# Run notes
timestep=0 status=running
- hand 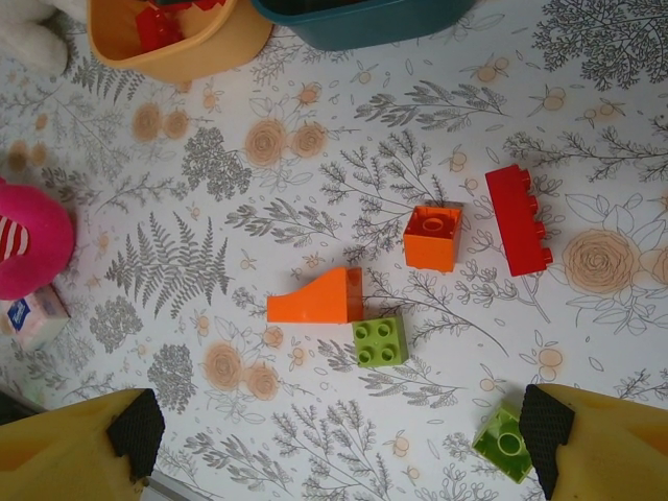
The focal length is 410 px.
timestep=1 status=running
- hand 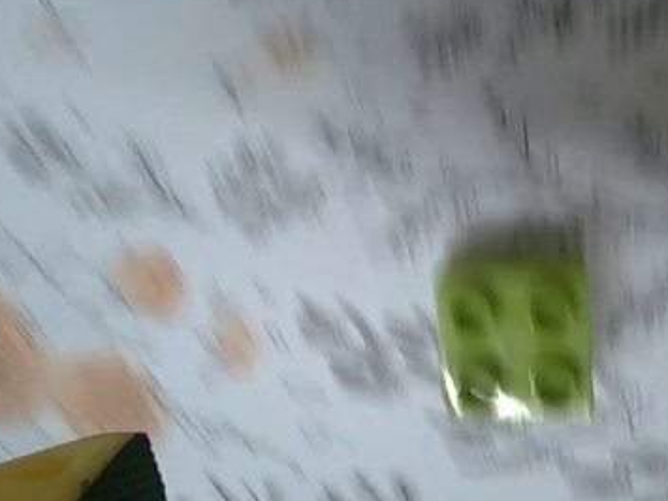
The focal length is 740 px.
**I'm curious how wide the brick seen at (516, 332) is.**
It measures about 1.2 inches.

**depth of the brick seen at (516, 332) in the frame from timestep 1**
Roughly 6.0 inches from the viewpoint.

